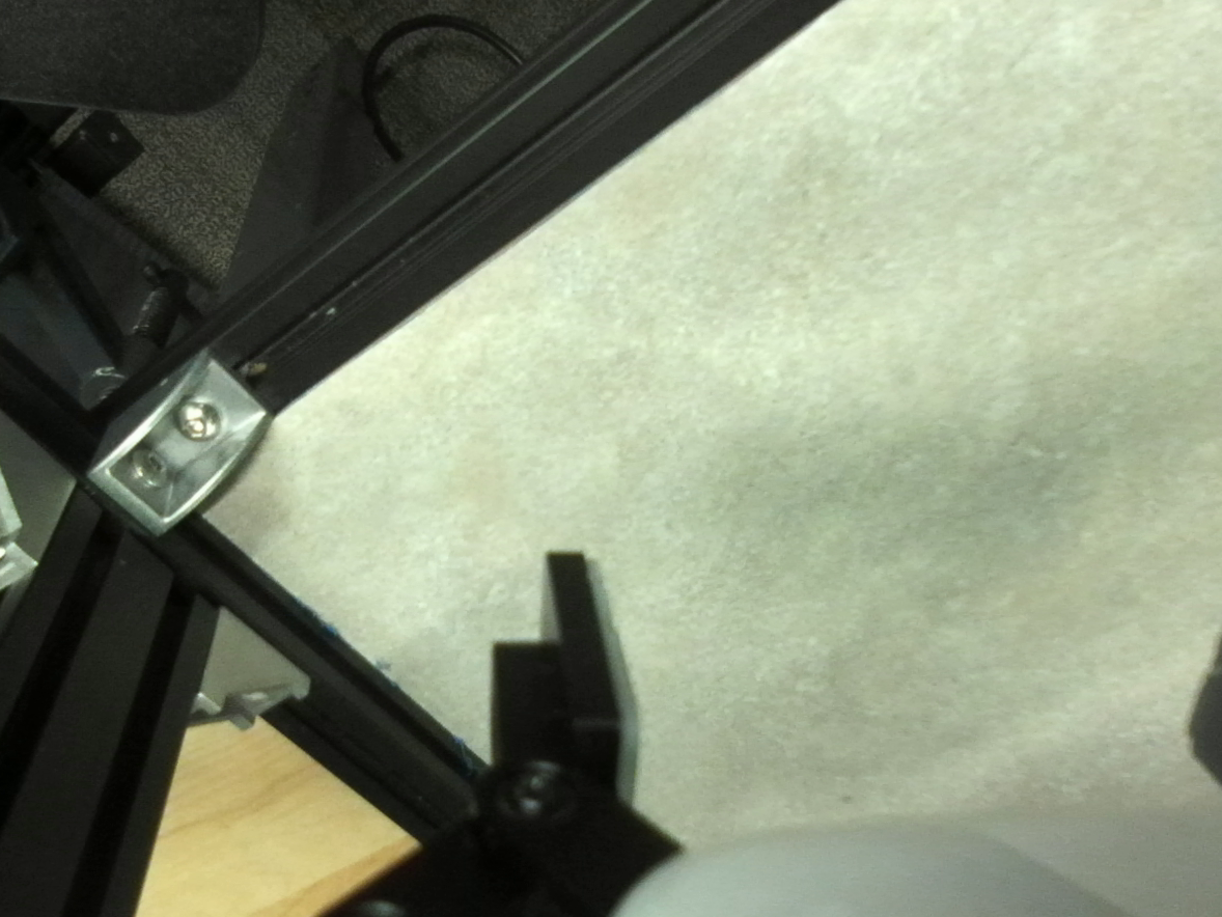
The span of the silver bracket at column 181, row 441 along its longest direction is 3 cm.
